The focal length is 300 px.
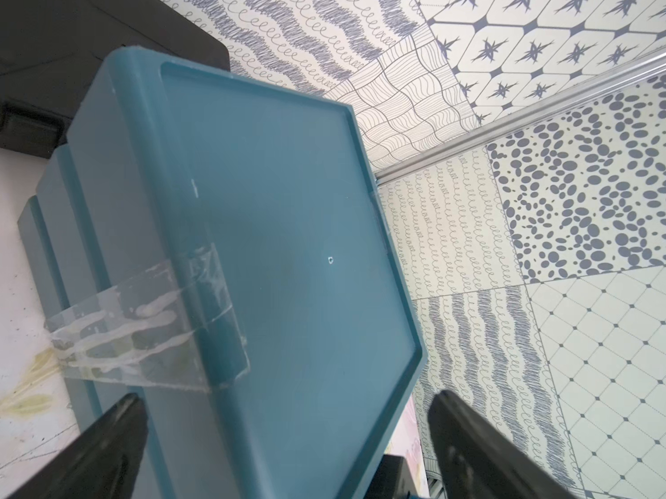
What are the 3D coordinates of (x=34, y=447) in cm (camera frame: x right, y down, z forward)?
(-22.4, 14.0, 19.8)

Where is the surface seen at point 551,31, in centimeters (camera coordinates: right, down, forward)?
(34.6, -33.0, 53.1)

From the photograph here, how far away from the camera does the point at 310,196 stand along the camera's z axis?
181 mm

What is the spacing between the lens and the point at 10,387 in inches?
7.60

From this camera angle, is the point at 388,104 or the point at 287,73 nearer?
the point at 287,73

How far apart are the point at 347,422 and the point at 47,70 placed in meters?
0.32

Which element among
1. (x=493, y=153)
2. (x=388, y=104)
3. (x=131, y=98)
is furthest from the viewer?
(x=493, y=153)

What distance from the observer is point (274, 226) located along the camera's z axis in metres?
0.15

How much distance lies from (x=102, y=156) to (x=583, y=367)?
81.7 cm

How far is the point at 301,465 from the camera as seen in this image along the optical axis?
131mm

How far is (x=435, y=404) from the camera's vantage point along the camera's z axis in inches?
4.00

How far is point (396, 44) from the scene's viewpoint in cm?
48.4

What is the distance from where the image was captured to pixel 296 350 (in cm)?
14.4

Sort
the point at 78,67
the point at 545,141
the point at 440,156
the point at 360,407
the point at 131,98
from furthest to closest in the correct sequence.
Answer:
the point at 440,156
the point at 545,141
the point at 78,67
the point at 360,407
the point at 131,98

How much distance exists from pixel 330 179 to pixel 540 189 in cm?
68.5

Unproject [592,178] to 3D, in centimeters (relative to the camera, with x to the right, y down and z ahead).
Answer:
(50.5, -13.5, 67.6)

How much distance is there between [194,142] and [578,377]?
2.599 ft

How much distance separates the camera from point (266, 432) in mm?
119

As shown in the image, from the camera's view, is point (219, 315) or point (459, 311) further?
point (459, 311)

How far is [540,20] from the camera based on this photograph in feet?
1.66

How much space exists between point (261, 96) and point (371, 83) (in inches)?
17.71

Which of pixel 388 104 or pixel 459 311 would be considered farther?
pixel 459 311

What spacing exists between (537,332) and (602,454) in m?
0.20
